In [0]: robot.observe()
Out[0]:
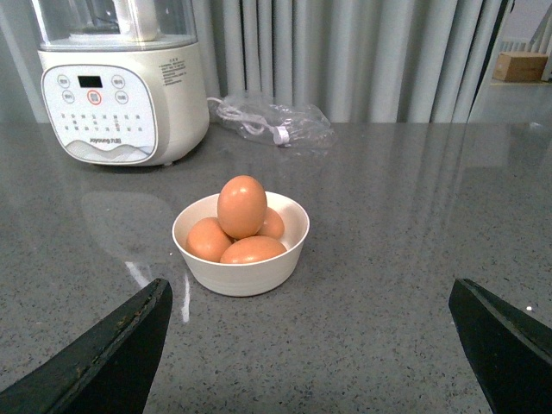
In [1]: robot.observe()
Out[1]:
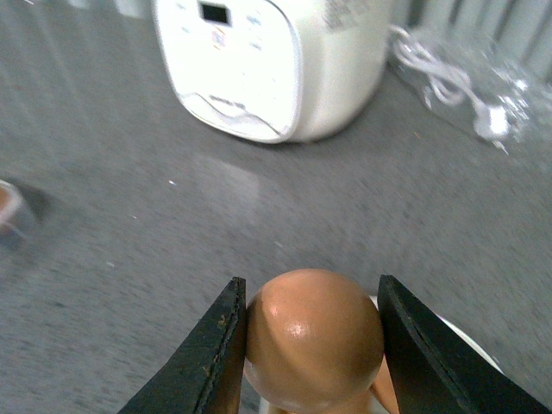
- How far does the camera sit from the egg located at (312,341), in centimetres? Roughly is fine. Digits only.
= 8
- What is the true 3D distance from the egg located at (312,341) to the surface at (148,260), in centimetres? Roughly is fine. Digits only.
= 22
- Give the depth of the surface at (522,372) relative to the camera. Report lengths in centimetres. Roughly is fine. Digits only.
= 21
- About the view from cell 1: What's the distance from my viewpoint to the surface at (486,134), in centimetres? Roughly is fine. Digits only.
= 35
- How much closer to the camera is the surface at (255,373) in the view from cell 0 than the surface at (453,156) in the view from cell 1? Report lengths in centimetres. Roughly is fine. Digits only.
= 12
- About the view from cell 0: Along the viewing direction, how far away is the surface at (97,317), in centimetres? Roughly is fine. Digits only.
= 27
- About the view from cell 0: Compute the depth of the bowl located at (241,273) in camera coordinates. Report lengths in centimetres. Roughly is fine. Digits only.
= 26
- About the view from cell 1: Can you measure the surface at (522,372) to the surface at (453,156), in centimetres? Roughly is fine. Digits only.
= 21
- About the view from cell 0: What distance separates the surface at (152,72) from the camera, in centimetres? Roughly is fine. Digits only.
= 43
